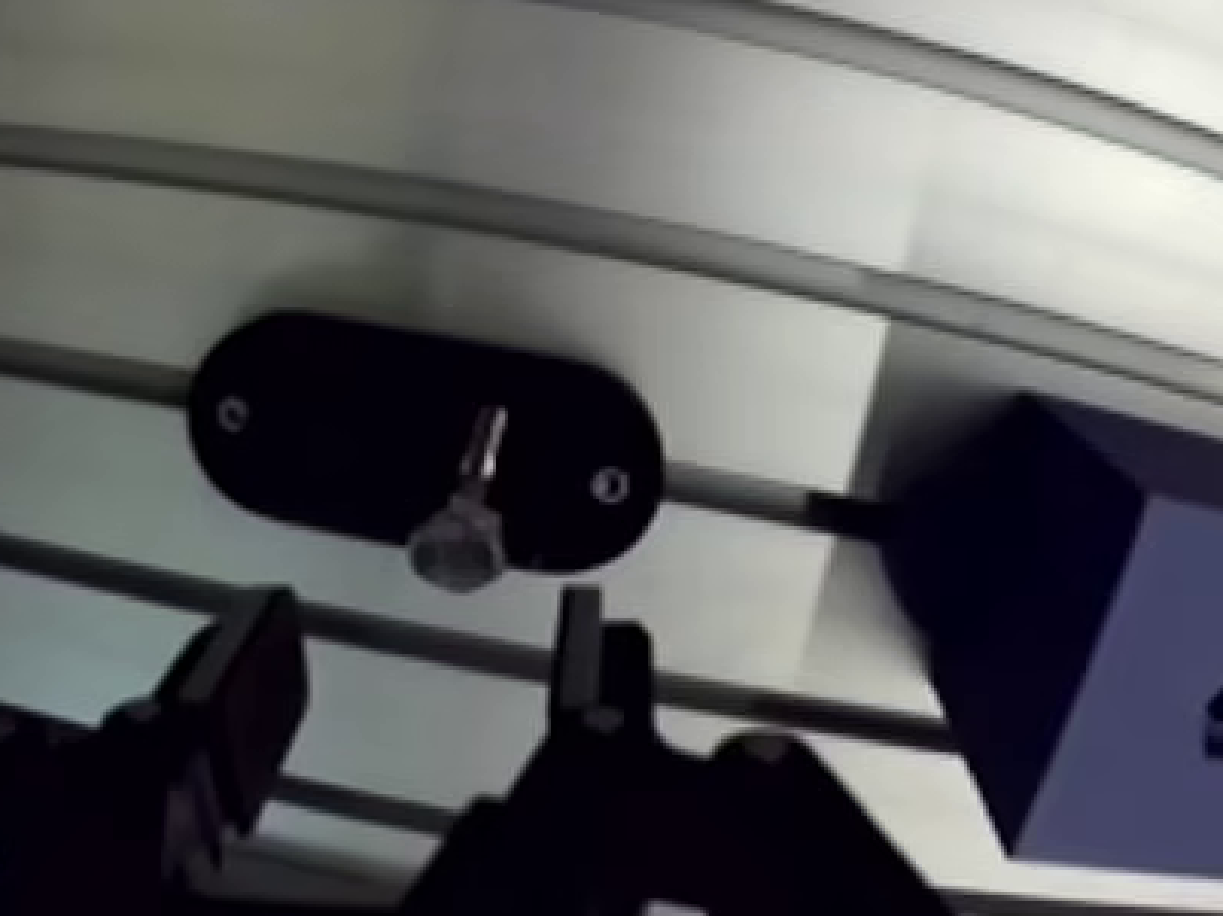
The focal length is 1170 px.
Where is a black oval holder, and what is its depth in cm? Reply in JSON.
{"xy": [339, 406], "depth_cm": 23.7}
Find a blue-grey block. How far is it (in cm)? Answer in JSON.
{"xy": [1148, 588], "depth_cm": 18.6}
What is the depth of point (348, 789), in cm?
29.3
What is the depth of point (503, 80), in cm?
22.4
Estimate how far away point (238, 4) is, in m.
0.218
